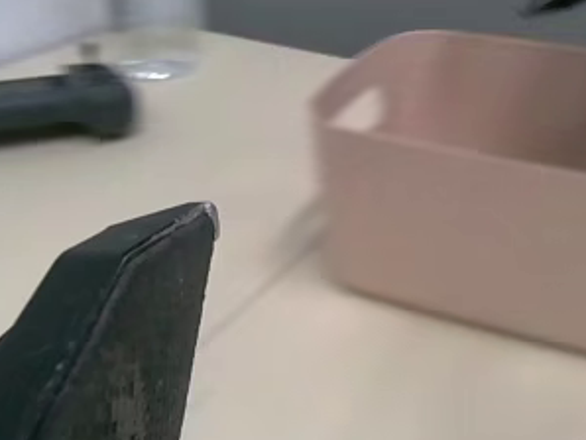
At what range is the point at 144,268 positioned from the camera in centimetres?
8.0

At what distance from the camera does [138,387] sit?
77 mm

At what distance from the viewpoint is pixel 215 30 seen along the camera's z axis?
855mm

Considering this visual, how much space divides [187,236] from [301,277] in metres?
0.319

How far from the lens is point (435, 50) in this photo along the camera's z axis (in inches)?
17.91

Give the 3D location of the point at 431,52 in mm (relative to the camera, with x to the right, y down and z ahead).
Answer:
(83, -102, 456)

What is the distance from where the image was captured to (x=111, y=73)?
57.0 centimetres

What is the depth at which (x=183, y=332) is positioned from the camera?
0.093 m

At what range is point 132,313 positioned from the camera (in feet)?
0.249

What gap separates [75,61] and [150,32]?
115 millimetres

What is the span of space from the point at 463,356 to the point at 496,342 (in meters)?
0.019

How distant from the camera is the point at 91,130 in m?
0.594

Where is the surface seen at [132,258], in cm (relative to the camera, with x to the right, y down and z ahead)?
(-1.5, 0.4, 7.9)
